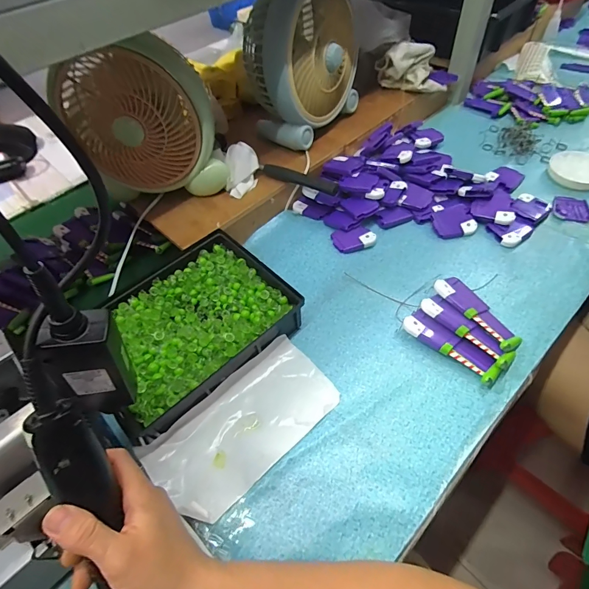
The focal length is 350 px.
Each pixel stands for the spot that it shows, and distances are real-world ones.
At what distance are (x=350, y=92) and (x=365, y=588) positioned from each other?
741 mm

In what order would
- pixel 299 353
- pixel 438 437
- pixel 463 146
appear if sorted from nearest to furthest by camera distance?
pixel 438 437
pixel 299 353
pixel 463 146

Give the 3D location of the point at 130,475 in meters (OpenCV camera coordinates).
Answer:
(-0.130, 0.144, 0.280)

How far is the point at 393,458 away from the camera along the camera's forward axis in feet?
1.253

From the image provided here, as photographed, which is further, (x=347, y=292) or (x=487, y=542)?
(x=487, y=542)

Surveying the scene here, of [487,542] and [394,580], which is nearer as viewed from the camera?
[394,580]

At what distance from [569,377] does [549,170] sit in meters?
0.369

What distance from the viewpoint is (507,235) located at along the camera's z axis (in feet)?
1.804

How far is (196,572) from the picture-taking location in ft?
0.811

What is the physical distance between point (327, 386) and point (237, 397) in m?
0.110

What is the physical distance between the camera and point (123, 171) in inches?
21.65

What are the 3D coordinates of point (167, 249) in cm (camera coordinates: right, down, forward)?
(-21.9, -7.8, 60.9)

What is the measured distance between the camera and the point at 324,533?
1.135 feet

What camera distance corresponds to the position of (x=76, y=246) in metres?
0.615

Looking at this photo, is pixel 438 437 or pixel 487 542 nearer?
pixel 438 437

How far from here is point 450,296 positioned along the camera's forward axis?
0.473m

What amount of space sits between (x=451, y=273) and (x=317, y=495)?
0.358 meters

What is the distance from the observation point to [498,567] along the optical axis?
970 mm

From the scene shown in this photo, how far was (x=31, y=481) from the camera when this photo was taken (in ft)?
0.962

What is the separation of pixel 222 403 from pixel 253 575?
191 millimetres

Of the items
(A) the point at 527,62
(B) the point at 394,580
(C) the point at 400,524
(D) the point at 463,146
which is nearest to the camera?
(B) the point at 394,580

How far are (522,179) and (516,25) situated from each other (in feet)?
1.651

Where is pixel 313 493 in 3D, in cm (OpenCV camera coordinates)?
(2.0, 20.7, 36.7)
